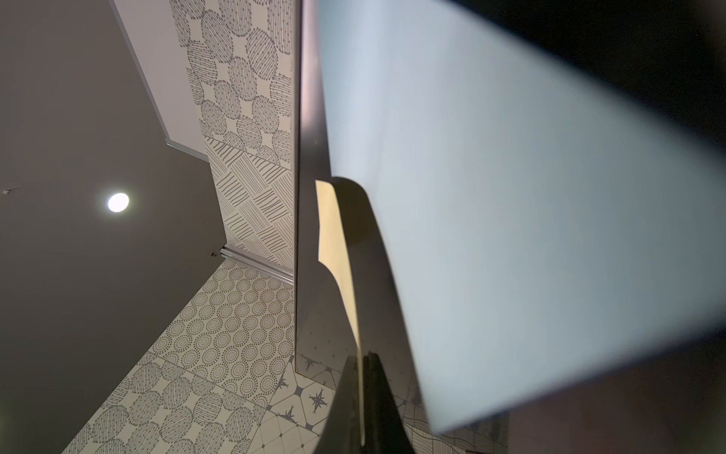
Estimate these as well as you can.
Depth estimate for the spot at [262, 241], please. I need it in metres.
0.797 metres

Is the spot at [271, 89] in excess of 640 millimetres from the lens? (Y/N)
N

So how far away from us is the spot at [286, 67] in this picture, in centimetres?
43.3 centimetres

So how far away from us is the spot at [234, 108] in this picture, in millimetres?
518 millimetres

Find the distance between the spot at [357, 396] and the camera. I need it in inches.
2.8 inches

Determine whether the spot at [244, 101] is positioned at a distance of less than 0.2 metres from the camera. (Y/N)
N

